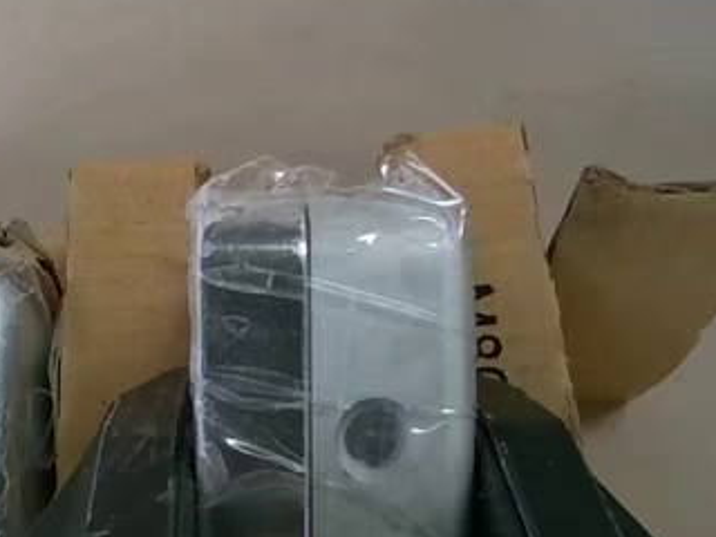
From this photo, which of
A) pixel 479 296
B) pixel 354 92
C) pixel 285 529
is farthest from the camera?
pixel 354 92

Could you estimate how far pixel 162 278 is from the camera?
0.354 feet

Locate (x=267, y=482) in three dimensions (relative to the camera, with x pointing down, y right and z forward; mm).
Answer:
(18, -7, 72)

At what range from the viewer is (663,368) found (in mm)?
132

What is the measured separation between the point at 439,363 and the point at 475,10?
4.49 inches

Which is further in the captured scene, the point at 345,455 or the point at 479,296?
the point at 479,296

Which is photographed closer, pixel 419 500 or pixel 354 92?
pixel 419 500

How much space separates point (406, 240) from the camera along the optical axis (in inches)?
3.09

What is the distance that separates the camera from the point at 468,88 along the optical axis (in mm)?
166

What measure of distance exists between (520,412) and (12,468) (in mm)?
53

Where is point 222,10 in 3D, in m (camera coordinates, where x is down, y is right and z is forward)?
(-0.051, -0.027, 0.176)

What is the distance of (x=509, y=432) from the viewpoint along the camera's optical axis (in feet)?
0.254

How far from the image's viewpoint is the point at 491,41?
170 mm

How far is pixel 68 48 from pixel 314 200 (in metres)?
0.112

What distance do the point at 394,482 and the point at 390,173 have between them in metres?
0.035

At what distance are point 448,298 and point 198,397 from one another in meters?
0.023

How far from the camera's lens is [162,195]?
0.372 ft

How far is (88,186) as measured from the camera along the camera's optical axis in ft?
0.375

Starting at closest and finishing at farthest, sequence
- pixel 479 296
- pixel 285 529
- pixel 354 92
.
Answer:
pixel 285 529 < pixel 479 296 < pixel 354 92

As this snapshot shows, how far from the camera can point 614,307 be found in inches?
4.72

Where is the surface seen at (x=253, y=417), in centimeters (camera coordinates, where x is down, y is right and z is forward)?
(1.3, -0.9, 7.3)
